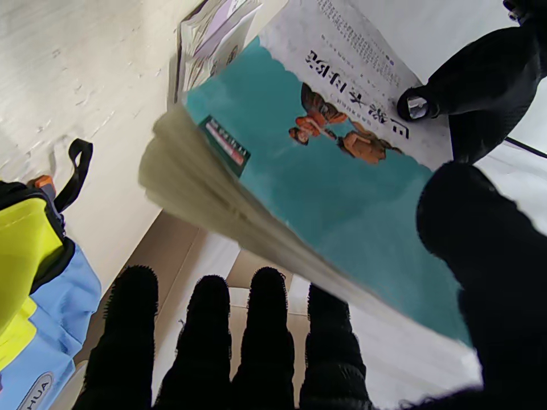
Which is farther away in this picture, pixel (142, 252) or pixel (153, 60)? Reply in plain English. That's pixel (142, 252).
Which is farther away in this picture, pixel (53, 324) or pixel (513, 81)? Reply in plain English. That's pixel (53, 324).
Which is farther away in this picture, pixel (129, 231) or pixel (502, 154)? Reply in plain English. That's pixel (502, 154).
Depth of pixel (27, 339) from the viewer? Reply in plain English. 22.2 centimetres from the camera.
Find the distance between pixel (129, 231) and pixel (142, 252). Reply in plain English. I'd say 15.7 centimetres.
